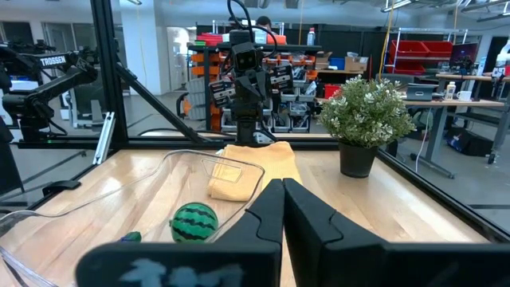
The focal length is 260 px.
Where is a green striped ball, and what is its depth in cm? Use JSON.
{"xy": [194, 223], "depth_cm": 32.5}
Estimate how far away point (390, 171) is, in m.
0.615
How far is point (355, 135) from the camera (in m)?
0.509
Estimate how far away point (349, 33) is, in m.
3.575
